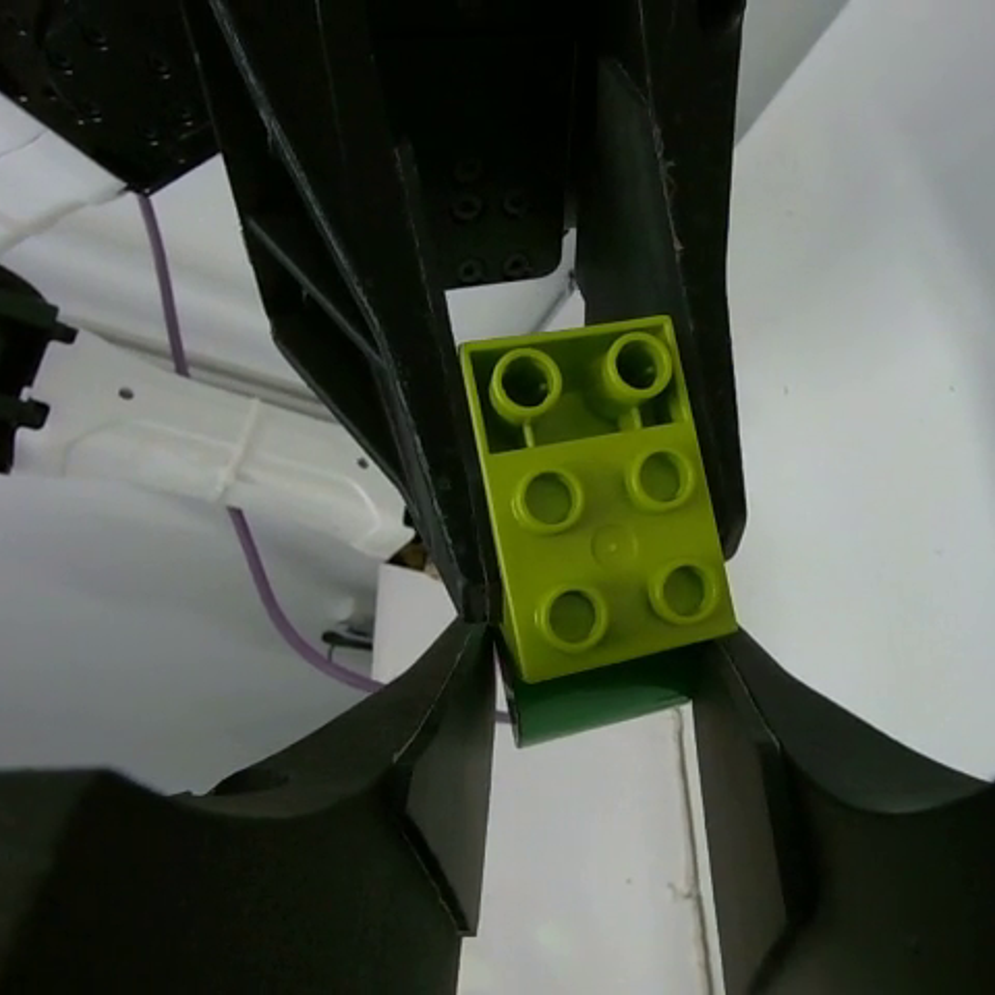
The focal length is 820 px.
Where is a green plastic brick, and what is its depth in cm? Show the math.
Location: (612, 571)
Endpoints: (561, 333), (626, 660)
Apparent size = √((626 - 561)² + (660 - 333)²) = 333 px
Real size ≈ 4.6 cm
Depth = focal length · real size / apparent size = 820 · 4.6 / 333 = 11.3 cm
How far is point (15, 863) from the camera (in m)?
0.032
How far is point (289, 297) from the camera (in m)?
0.151
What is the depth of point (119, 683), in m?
1.521
